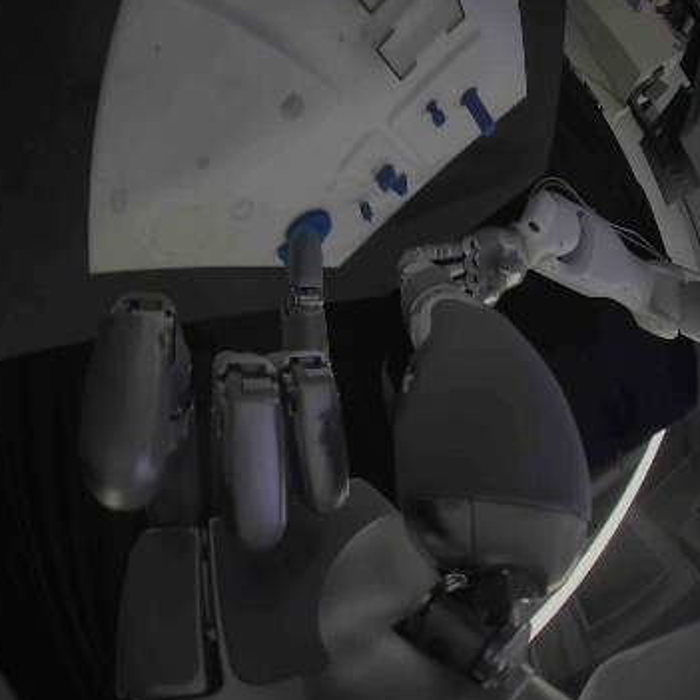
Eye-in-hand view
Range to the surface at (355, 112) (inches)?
7.9
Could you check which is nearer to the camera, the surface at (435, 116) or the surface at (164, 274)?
surface at (435, 116)
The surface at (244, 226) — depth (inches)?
10.3
